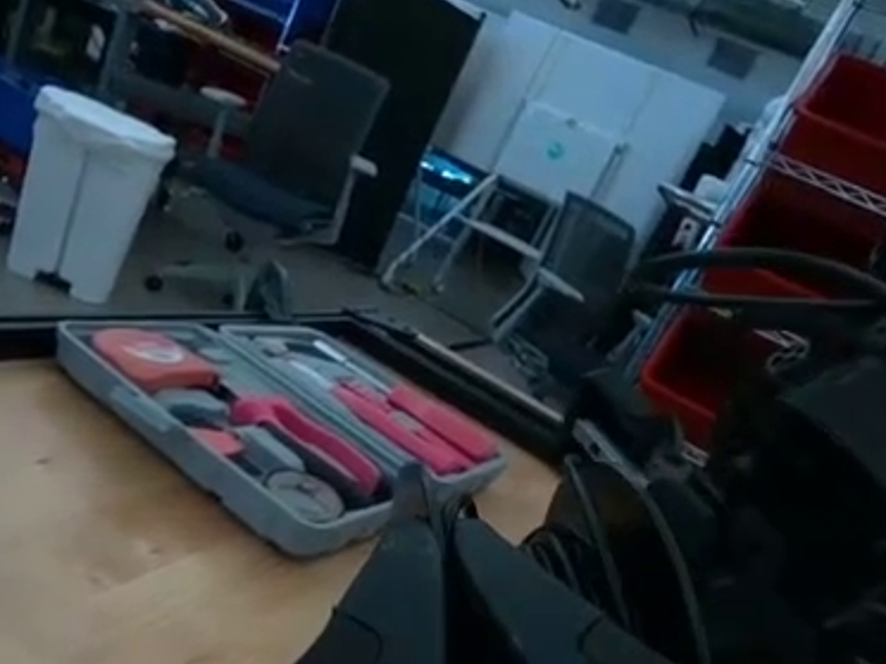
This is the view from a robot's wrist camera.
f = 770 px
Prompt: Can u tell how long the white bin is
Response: 59 cm.

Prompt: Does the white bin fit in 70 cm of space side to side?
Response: Yes.

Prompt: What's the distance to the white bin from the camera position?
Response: 244 cm.

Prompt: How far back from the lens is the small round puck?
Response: 38 cm.

